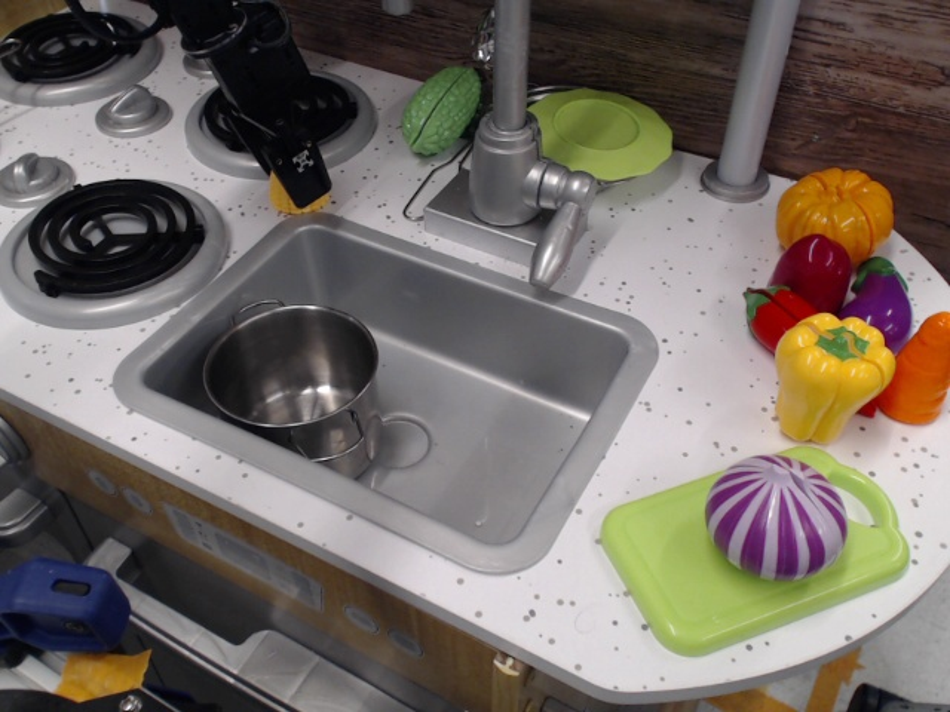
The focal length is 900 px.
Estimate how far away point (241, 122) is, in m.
0.572
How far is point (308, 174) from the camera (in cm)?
55.0
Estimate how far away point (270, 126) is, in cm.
50.4
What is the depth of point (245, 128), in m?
0.575
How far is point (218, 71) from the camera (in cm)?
50.5
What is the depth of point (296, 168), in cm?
54.4
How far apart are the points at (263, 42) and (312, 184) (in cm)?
8.8
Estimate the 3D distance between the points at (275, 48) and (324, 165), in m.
0.071
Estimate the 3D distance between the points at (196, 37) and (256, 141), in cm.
9.9
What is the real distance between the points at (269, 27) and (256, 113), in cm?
4.8
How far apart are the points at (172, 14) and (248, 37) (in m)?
0.041
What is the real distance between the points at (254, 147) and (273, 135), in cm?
7.4
